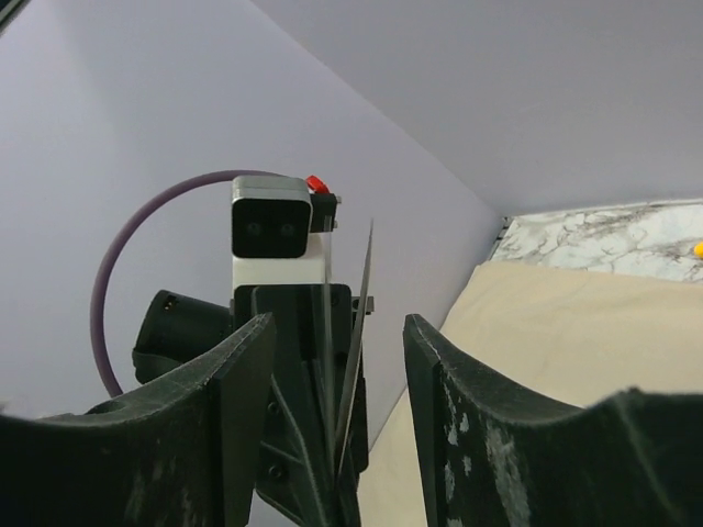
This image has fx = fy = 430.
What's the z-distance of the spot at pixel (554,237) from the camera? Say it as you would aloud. Eighty-one centimetres.
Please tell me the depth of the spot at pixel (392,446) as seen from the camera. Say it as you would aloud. Eighty-three centimetres.
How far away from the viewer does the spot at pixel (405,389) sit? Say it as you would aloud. Ninety-two centimetres.
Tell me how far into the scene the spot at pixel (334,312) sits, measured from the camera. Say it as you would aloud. Twenty-two centimetres.
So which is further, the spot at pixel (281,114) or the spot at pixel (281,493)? The spot at pixel (281,114).
